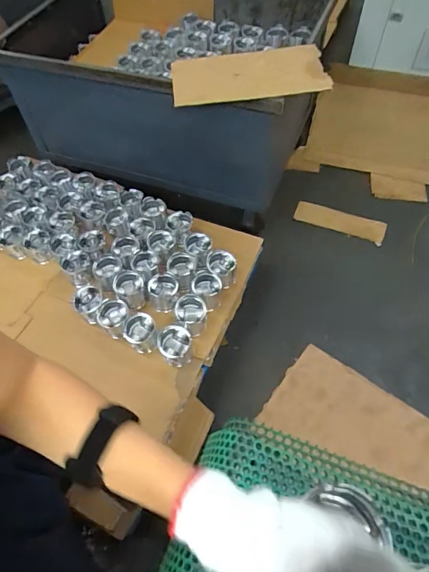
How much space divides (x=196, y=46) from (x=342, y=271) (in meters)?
1.114

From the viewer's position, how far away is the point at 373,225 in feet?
5.759

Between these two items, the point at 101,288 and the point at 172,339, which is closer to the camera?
the point at 172,339

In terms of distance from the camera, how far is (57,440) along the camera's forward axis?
316mm

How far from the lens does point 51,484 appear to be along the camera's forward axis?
54.6cm

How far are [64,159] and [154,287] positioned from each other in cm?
87.2

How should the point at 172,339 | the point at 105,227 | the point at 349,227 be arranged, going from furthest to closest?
1. the point at 349,227
2. the point at 105,227
3. the point at 172,339

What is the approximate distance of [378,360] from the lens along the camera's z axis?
162.9 centimetres

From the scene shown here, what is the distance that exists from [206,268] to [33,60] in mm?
940

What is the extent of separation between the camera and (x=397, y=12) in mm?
1587

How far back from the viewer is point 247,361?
1.893 m

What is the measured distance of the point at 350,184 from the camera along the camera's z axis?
188.3 cm

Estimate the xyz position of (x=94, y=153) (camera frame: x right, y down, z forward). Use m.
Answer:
(-0.502, -0.557, 1.576)

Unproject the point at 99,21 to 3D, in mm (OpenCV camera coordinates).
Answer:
(-535, -1236, 1728)

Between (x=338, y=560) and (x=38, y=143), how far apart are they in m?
1.804

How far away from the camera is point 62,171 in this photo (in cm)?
148.6

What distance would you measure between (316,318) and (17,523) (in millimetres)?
1486

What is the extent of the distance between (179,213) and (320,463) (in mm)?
1004

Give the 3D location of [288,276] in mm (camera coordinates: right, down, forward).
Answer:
(333, -47, 1788)

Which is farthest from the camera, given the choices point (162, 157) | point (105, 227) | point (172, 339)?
point (162, 157)

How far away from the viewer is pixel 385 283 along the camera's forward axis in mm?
1705

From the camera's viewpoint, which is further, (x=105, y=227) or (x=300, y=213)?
(x=300, y=213)

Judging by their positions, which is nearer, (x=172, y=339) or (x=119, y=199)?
(x=172, y=339)
